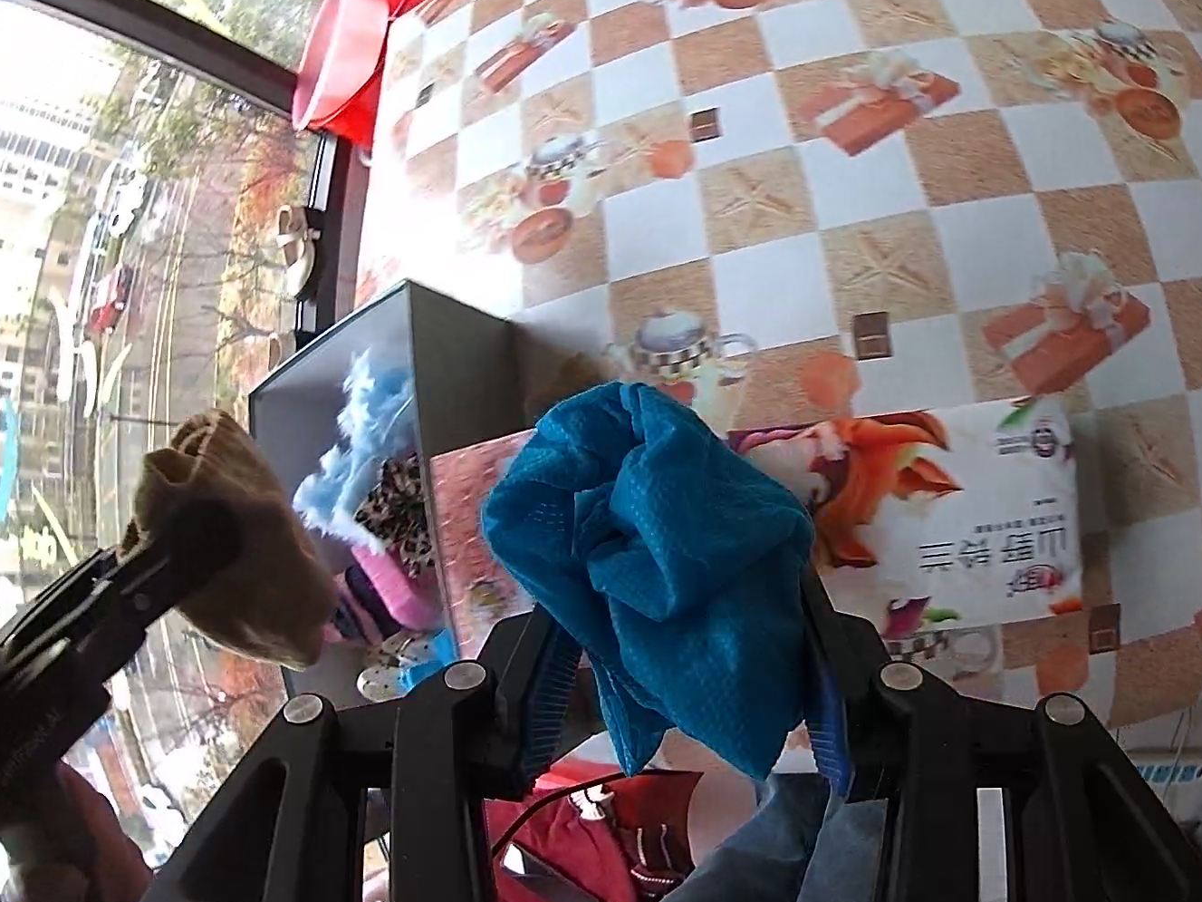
required jaw opening for the blue cloth at x=669, y=568 (cm): 4.6
direct distance the blue cloth at x=669, y=568–the white printed packet at x=968, y=514 (cm): 16.4
closer one (the white printed packet at x=968, y=514, the blue cloth at x=669, y=568): blue cloth
